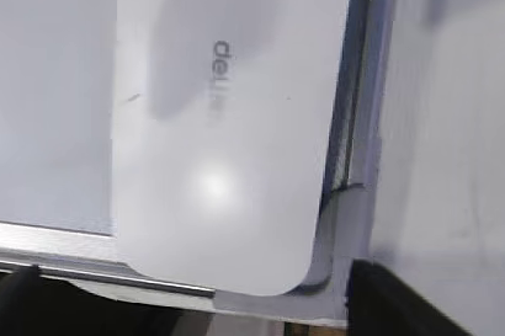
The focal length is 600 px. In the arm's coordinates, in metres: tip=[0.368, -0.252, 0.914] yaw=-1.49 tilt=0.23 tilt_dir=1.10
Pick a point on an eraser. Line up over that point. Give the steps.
Eraser: at (226, 112)
Spot straight below the gripper: (227, 205)
Offset right in the picture: about -0.001 m
Offset up in the picture: about 0.027 m
Picture right, in the arm's axes = (cos(yaw), sin(yaw)) = (cos(-1.49), sin(-1.49)) = (0.081, -0.997)
Picture up, in the arm's axes = (-sin(yaw), cos(yaw)) = (0.997, 0.081)
Move = offset right * picture right + offset up * picture up = -0.001 * (0.081, -0.997) + 0.027 * (0.997, 0.081) = (0.027, 0.003) m
Target = tip + move = (0.368, -0.252) + (0.027, 0.003) = (0.395, -0.249) m
Length of the move = sqrt(0.027^2 + 0.003^2) = 0.027 m
Lined up already (within 0.02 m)? 0.027 >= 0.02, so no
